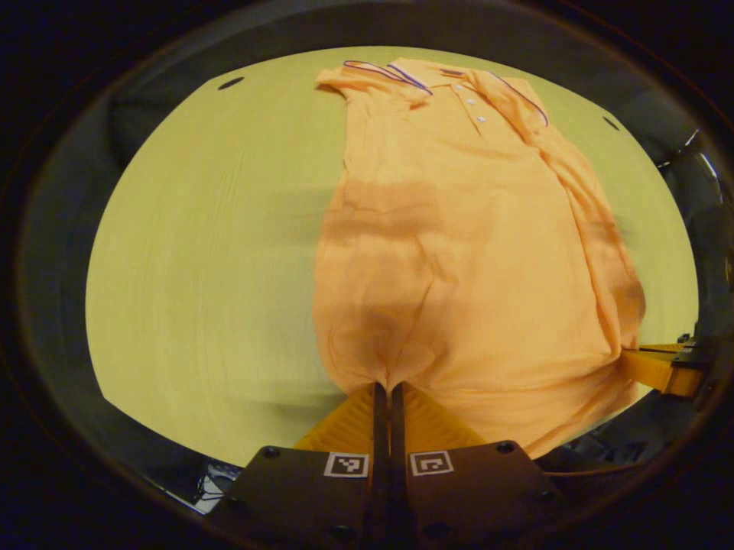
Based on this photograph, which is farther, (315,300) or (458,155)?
(458,155)

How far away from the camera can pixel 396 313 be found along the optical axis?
0.150 m

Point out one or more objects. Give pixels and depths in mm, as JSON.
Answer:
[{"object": "bench", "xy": [202, 253], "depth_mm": 176}, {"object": "orange polo shirt", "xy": [461, 253], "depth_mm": 158}]

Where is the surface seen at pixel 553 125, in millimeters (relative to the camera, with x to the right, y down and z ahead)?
(244, -233, 193)

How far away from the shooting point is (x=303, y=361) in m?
0.151

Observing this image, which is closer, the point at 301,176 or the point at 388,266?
the point at 388,266

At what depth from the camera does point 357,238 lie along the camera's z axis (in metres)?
0.165

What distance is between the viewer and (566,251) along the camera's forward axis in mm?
159

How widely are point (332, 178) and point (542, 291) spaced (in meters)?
0.197

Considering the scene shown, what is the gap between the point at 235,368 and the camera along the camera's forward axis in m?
0.151

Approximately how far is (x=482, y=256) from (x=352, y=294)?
0.094 meters

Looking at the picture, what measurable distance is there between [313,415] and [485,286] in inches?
6.18

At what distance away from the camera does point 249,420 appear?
14.0 centimetres

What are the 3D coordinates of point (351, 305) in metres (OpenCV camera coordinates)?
(-0.010, 0.022, 0.153)

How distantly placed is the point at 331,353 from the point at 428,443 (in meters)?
0.088

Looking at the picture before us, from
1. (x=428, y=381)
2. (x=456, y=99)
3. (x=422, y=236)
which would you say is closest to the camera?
(x=428, y=381)

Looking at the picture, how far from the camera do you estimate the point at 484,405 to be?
0.136 metres

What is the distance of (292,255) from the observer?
171mm
